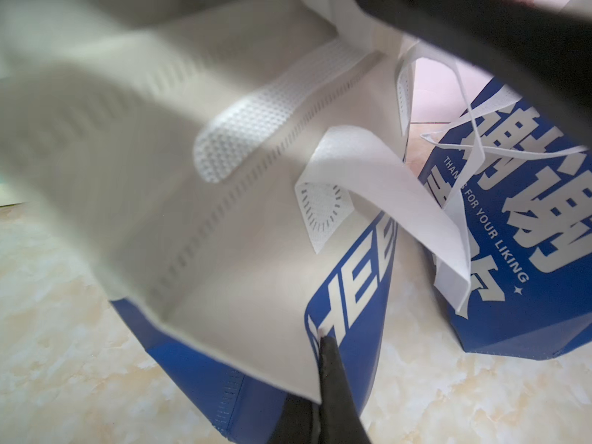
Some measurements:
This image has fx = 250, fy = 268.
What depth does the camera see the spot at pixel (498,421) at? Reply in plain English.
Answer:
Measured from the camera, the spot at pixel (498,421) is 21.4 cm away.
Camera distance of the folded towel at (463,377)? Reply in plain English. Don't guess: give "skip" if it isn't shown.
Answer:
skip
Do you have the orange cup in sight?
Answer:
no
